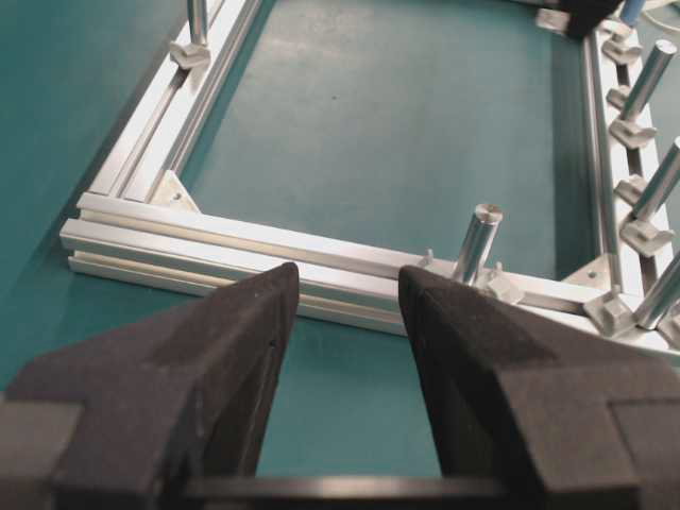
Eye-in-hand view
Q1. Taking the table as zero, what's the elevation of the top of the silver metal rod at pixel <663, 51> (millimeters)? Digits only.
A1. 85

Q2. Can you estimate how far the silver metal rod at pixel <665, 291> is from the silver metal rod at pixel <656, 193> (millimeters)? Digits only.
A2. 71

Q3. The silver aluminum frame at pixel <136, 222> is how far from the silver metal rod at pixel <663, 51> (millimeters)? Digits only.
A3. 302

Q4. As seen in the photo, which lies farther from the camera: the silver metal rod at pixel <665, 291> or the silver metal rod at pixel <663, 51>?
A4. silver metal rod at pixel <663, 51>

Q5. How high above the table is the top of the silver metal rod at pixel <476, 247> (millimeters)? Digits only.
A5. 81

